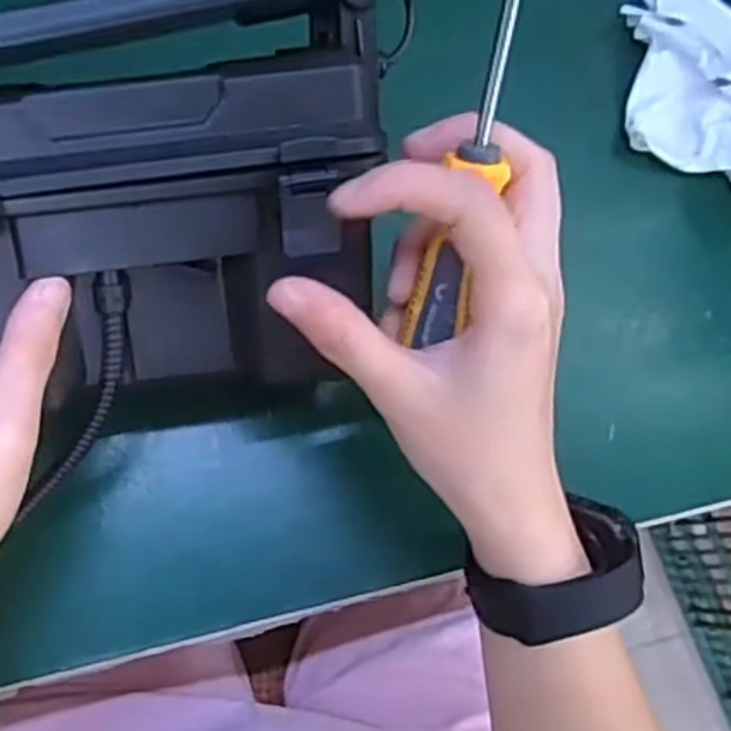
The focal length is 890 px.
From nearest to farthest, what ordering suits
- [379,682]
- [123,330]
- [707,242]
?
1. [123,330]
2. [707,242]
3. [379,682]

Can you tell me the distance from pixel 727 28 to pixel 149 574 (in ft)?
1.24

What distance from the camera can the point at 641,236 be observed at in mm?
477

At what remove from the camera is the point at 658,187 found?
0.47 metres

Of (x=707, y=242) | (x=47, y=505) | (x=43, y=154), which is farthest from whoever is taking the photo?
(x=707, y=242)

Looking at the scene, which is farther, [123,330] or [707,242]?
[707,242]

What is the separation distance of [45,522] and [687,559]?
0.94 m

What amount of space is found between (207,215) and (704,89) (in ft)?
0.86

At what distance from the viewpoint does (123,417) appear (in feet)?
1.29

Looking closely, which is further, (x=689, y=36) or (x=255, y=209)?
(x=689, y=36)

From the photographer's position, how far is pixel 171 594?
1.273ft

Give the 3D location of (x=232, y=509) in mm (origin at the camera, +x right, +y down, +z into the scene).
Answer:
(-61, 66, 398)

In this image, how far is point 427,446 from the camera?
0.32 meters

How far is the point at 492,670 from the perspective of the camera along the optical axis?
0.37 meters

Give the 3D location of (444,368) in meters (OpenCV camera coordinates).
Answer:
(0.025, 0.002, 0.310)

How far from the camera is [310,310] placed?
0.30m

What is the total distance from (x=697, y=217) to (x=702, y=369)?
0.07m

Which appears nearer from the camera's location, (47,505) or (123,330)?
(123,330)

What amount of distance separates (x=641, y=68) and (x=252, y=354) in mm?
253

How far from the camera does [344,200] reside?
289mm

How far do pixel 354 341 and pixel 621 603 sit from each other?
14.1 centimetres

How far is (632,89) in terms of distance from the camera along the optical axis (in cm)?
46.4

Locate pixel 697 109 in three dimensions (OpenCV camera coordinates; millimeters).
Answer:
(150, -116, 455)
